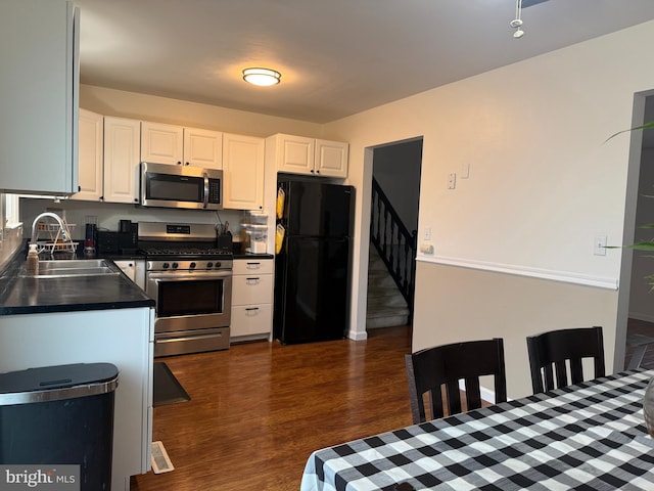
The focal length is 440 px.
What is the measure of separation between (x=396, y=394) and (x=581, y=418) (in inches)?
86.0

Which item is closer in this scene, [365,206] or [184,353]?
[184,353]

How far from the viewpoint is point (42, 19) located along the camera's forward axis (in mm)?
1852

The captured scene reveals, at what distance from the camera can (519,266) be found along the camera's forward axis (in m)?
3.08

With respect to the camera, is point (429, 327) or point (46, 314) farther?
point (429, 327)

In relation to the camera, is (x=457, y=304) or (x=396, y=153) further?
(x=396, y=153)

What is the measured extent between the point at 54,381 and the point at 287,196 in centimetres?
311

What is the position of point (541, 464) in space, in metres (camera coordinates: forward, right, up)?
(0.98, 0.47, -0.49)

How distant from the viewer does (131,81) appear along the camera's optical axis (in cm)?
399

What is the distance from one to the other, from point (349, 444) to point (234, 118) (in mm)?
4432

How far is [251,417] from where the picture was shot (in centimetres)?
285

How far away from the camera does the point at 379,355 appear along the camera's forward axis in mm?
4305

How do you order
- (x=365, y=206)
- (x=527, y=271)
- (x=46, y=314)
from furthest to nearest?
(x=365, y=206) → (x=527, y=271) → (x=46, y=314)

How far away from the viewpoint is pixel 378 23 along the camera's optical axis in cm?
258

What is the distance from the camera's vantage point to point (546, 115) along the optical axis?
115 inches

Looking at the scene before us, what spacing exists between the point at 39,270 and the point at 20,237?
117cm

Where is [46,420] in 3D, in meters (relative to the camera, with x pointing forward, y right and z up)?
(1.52, -0.96, -0.60)

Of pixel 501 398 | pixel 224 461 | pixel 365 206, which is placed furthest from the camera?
pixel 365 206

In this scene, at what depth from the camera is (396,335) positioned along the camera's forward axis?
5148 mm

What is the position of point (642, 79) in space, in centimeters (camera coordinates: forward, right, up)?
(246, 175, 92)

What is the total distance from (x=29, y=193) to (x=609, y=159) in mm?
3088

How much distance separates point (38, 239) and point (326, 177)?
9.61 feet

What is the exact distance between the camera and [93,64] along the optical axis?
3.57 meters
